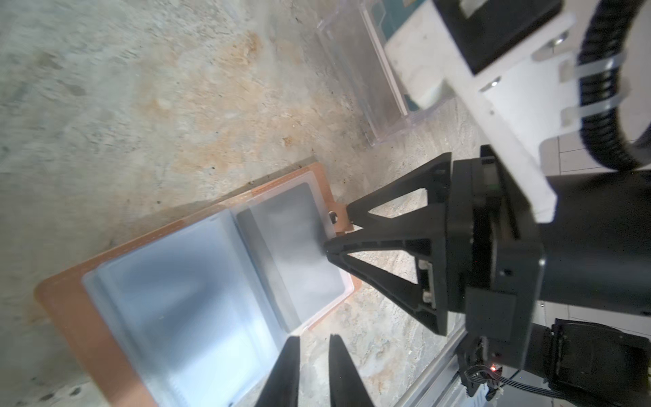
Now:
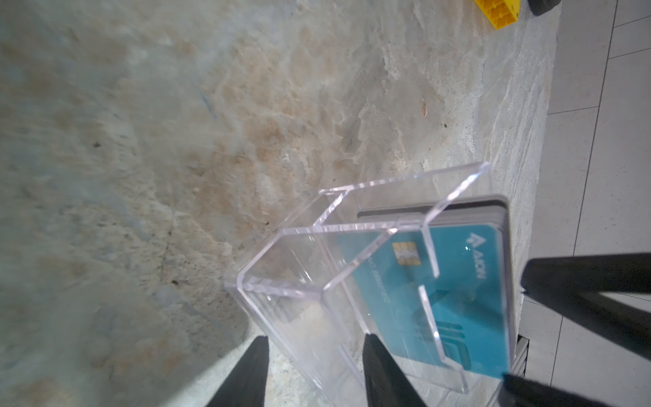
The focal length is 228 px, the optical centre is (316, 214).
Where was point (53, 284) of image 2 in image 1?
out of view
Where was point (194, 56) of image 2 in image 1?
out of view
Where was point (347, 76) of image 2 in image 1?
out of view
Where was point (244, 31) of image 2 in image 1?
out of view
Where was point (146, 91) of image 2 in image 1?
out of view
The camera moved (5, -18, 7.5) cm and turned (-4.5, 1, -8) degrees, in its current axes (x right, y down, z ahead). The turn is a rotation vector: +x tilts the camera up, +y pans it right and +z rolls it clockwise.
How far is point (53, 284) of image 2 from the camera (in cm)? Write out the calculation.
In image 1: out of view, so can't triangulate
Depth ≈ 6.3 cm
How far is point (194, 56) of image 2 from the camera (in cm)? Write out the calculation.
In image 1: out of view, so can't triangulate
Depth ≈ 7.5 cm
